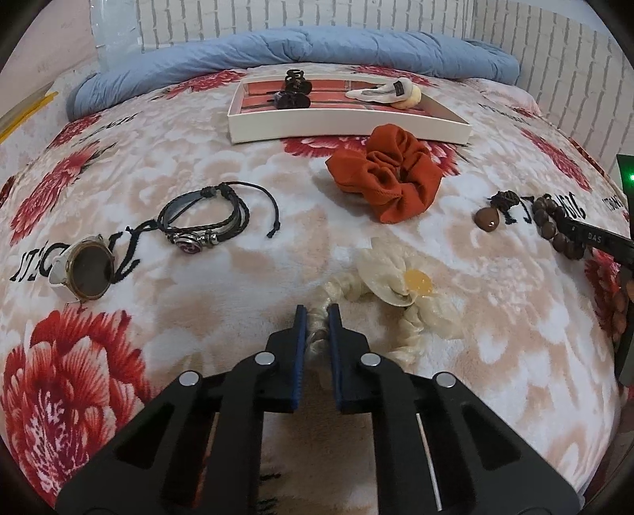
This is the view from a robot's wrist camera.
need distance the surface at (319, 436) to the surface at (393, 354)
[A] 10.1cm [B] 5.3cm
B
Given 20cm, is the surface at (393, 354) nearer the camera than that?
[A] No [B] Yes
B
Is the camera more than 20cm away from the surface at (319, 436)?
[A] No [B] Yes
A
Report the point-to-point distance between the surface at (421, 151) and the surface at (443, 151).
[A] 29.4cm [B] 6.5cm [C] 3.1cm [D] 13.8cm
D
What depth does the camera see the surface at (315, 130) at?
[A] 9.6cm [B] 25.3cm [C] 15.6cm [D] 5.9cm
B
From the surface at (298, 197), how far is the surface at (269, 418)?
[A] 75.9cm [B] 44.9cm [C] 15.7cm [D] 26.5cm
C
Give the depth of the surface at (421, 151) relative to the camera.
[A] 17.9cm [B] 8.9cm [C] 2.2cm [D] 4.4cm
A
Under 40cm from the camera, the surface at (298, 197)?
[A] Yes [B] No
A
